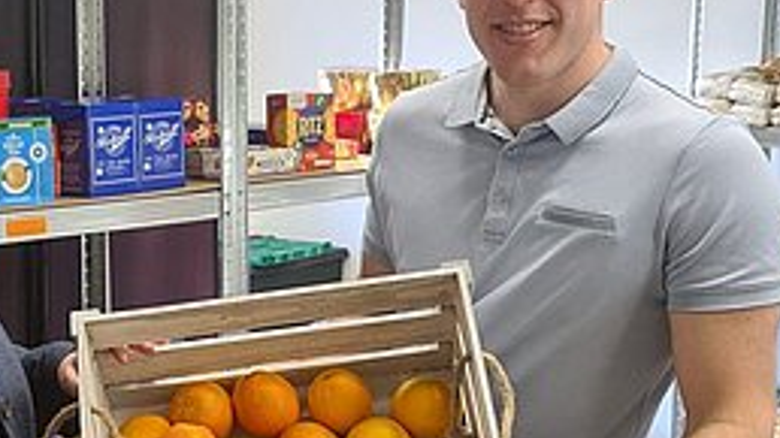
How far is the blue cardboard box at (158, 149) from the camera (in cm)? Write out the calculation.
Edges: (159, 97), (161, 190)
Physical size ≈ 19.4 cm
Size in the image = √((161 - 159)² + (190 - 97)²) = 93 px
Focal length ≈ 1360 px
Distance from the camera = focal length × physical size / size in the image = 1360 × 19.4 / 93 = 283.7 cm
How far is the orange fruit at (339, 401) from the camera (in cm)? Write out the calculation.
Edges: (306, 401), (372, 401)
Physical size ≈ 7.1 cm
Size in the image = 372 - 306 = 66 px
Distance from the camera = focal length × physical size / size in the image = 1360 × 7.1 / 66 = 146.3 cm
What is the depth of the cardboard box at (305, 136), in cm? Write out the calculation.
Edges: (302, 91), (302, 170)
Physical size ≈ 19.1 cm
Size in the image = 170 - 91 = 79 px
Distance from the camera = focal length × physical size / size in the image = 1360 × 19.1 / 79 = 328.8 cm
